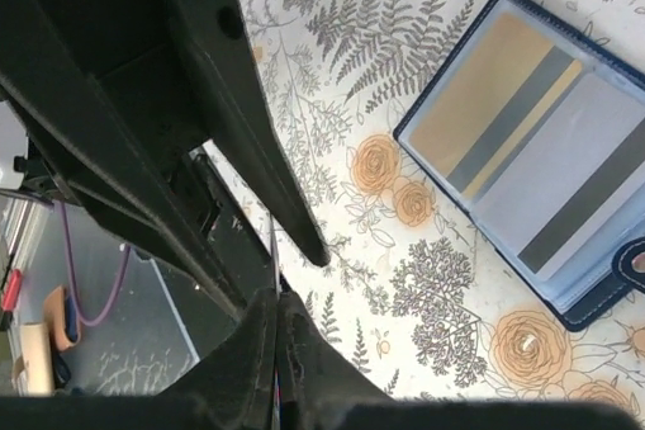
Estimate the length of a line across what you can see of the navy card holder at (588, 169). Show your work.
Physical span ≈ 10.3 cm
Edge pixels: (508, 263), (637, 72)
Span in pixels = √((637 - 508)² + (263 - 72)²) = 230 px
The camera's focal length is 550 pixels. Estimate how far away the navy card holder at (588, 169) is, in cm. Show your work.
Depth = focal length · physical span / span in pixels = 550 · 10.3 / 230 = 24.6 cm
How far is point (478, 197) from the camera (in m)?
0.292
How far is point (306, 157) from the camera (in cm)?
41.1
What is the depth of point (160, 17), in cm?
17.0
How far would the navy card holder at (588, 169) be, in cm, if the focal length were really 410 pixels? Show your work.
Depth = focal length · physical span / span in pixels = 410 · 10.3 / 230 = 18.4 cm
